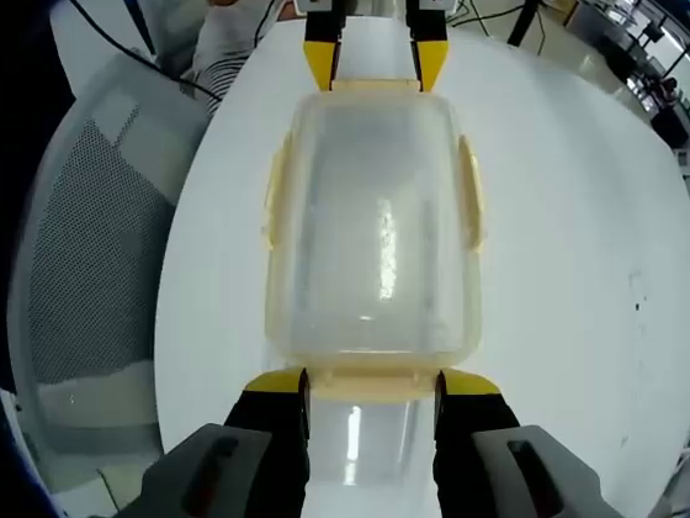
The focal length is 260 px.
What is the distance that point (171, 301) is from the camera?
8.59 inches

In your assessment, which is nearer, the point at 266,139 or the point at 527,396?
the point at 527,396

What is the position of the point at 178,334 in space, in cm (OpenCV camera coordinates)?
(-16.5, 7.4, 21.0)

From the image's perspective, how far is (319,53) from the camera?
13.0cm

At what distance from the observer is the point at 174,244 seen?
0.232 metres

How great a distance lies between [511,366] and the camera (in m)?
0.184

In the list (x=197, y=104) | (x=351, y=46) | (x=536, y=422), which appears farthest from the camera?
(x=351, y=46)

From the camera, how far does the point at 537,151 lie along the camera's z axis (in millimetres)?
235

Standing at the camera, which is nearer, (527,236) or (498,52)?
(527,236)

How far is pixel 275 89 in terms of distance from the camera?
275 mm

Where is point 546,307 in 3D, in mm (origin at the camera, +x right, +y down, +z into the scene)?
(192, 48, 193)

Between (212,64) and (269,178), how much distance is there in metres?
0.535

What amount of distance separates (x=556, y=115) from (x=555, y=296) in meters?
0.286

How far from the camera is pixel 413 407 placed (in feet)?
0.603

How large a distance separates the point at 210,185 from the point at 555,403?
0.426 metres

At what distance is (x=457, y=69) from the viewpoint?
27.3 centimetres

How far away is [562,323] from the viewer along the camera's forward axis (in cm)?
18.7

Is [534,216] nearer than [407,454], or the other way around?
[407,454]

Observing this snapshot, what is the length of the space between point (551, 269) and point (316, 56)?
10.91 inches

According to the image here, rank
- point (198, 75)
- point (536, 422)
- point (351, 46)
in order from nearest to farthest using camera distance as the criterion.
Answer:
point (536, 422) < point (351, 46) < point (198, 75)

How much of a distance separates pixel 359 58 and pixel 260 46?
0.602 ft

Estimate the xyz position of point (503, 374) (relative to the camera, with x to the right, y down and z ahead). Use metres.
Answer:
(0.137, 0.103, 0.183)

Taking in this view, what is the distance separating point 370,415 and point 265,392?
0.137 metres
